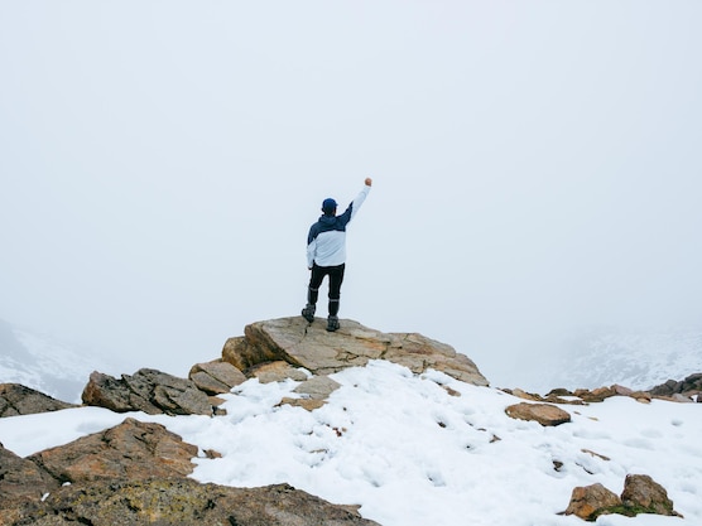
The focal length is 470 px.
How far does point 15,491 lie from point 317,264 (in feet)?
34.4

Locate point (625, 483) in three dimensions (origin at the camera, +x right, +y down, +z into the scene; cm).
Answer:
(424, 343, 750)

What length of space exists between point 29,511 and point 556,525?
254 inches

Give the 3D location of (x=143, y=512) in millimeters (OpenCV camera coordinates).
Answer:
(-2130, 2564, 4780)

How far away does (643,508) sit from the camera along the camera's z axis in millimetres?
6898

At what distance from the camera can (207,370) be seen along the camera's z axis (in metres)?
12.8

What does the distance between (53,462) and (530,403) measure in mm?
10095

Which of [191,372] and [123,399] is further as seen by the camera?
[191,372]

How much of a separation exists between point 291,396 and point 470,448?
422 cm

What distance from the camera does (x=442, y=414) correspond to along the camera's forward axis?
10622 mm

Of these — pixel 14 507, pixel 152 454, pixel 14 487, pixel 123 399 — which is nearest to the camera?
pixel 14 507

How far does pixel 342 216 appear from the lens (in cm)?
1545

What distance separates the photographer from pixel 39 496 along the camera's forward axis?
6.23 meters

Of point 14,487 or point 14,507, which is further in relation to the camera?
point 14,487

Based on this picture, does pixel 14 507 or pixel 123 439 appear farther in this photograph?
pixel 123 439

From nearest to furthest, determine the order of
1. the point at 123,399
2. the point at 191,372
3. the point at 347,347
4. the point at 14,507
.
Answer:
the point at 14,507, the point at 123,399, the point at 191,372, the point at 347,347

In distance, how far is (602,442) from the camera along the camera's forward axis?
989cm

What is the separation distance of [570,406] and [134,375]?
35.8 feet

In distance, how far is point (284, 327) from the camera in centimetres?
1576

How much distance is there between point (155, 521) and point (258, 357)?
33.3 feet

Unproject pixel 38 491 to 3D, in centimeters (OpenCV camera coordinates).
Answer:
(-433, 317, 642)

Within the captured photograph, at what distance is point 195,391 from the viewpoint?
10998mm

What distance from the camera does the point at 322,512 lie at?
19.0 feet
